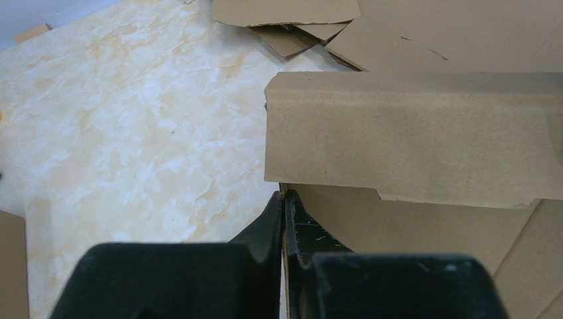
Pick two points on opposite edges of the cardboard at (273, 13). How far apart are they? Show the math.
Physical size ≈ 18.0 cm
Edge pixels: (212, 13), (359, 13)
Apparent size = 359 − 212 = 147 px
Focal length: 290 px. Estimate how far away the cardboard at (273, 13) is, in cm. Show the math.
Distance from the camera = focal length × physical size / apparent size = 290 × 18.0 / 147 = 35.5 cm
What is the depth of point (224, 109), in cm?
34.3
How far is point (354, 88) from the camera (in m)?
0.10
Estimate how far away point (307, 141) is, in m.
0.10
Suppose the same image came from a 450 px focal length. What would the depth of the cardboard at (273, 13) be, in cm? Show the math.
Distance from the camera = focal length × physical size / apparent size = 450 × 18.0 / 147 = 55.1 cm
